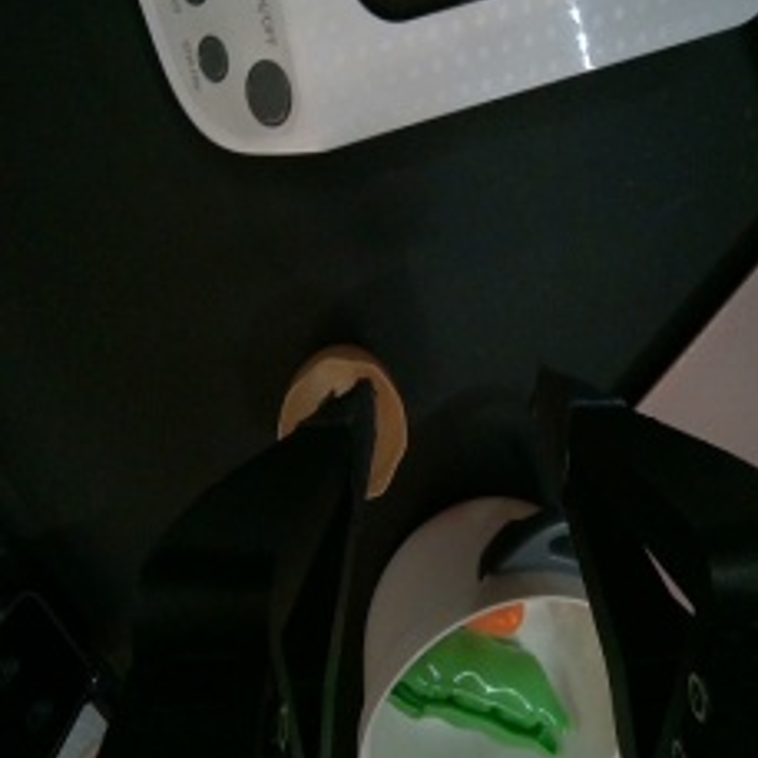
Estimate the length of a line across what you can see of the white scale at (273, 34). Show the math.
Real size ≈ 15.6 cm
Edges: (153, 33), (706, 33)
Size in pixels = 706 − 153 = 553 px
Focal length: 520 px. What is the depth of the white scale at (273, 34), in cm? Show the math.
Distance = focal length × real size ÷ size in pixels = 520 × 15.6 ÷ 553 = 14.7 cm
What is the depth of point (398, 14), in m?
0.14
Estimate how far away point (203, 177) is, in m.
0.17
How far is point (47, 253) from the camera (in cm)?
16.8
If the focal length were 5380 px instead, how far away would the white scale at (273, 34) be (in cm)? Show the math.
Distance = focal length × real size ÷ size in pixels = 5380 × 15.6 ÷ 553 = 151.8 cm
